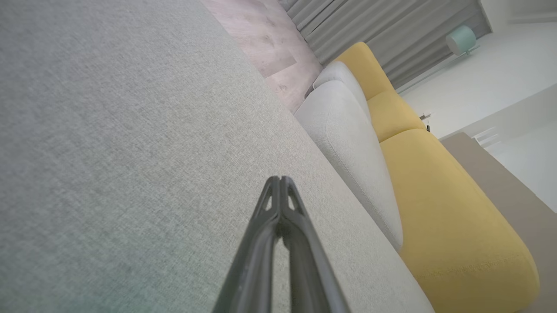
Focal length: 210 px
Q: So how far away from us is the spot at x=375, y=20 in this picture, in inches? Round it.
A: 113 in.
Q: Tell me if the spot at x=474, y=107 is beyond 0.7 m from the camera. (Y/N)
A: Y.
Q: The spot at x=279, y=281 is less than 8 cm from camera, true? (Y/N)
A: N.
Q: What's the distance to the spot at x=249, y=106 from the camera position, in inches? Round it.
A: 10 in.
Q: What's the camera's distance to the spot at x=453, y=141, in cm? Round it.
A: 158 cm.
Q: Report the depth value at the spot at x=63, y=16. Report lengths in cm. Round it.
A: 14 cm.
